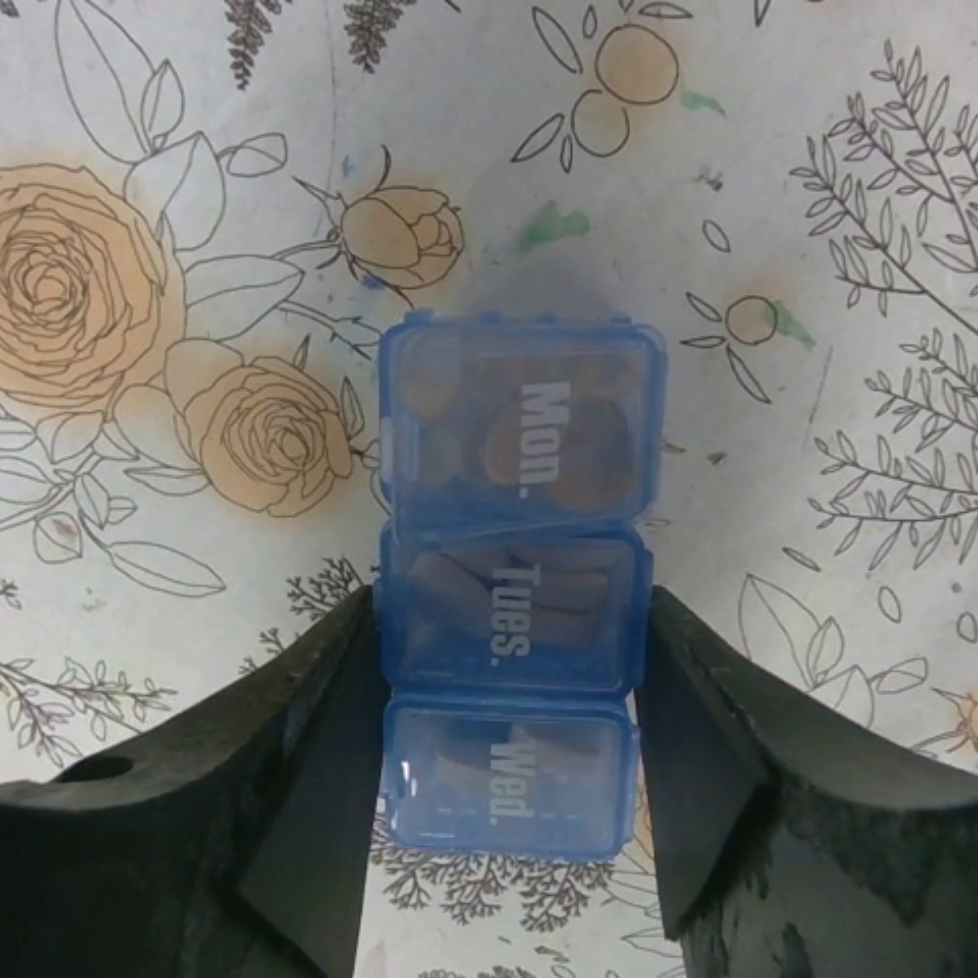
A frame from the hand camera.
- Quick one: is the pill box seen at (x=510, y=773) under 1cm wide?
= No.
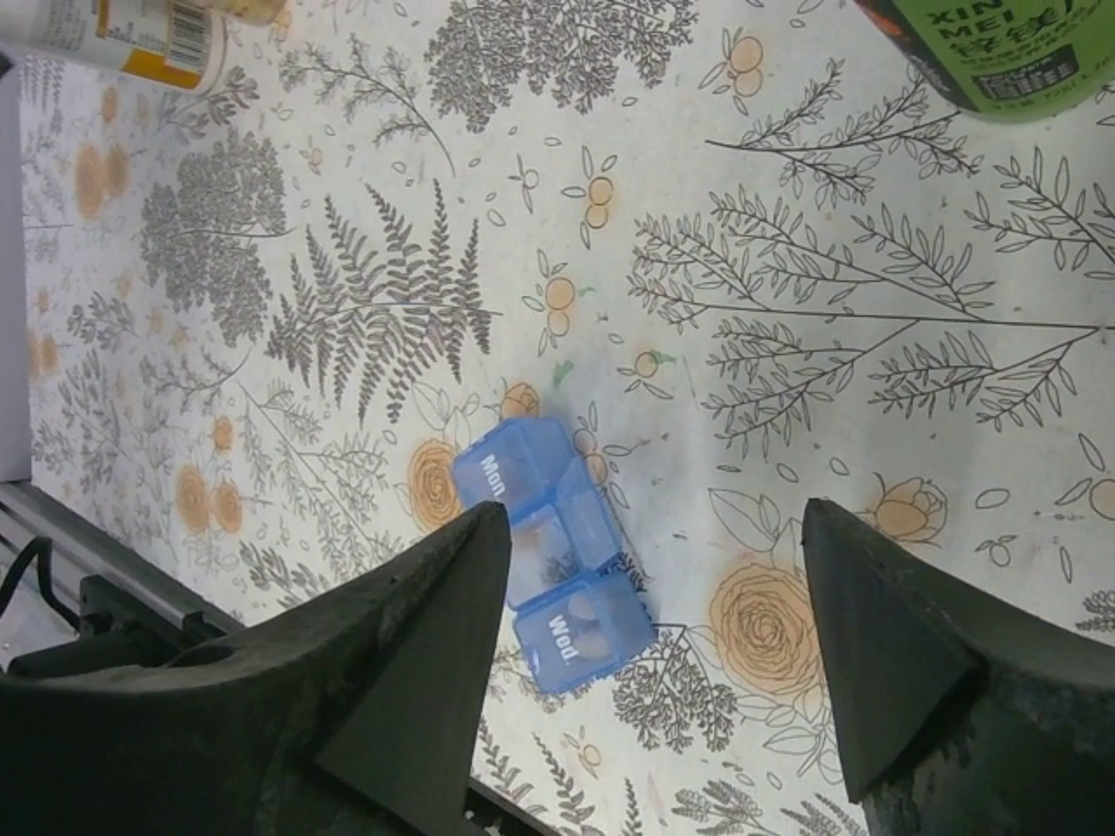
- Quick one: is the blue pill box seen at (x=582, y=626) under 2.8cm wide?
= No.
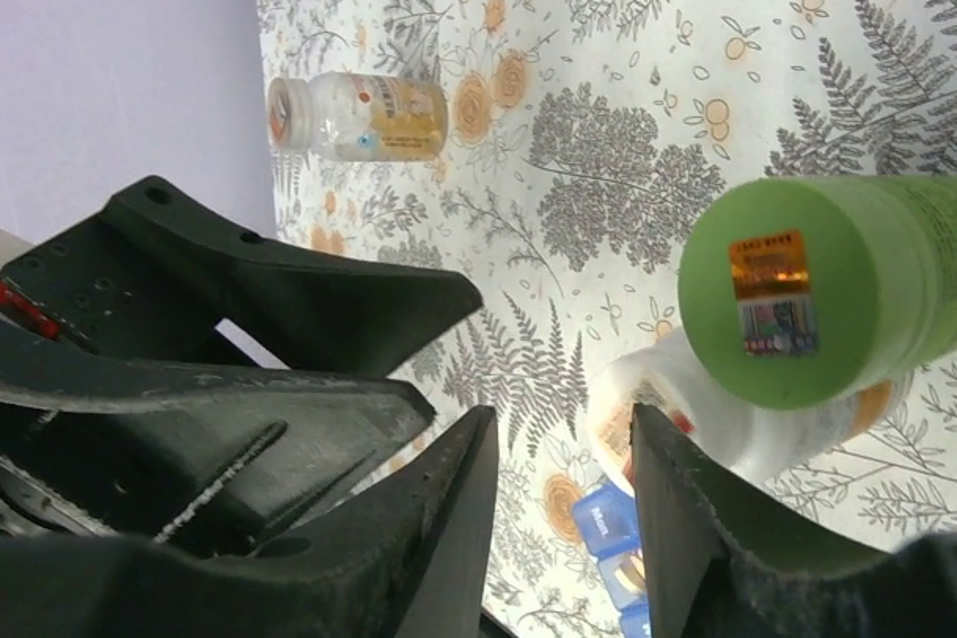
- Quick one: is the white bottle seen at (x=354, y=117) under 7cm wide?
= Yes.
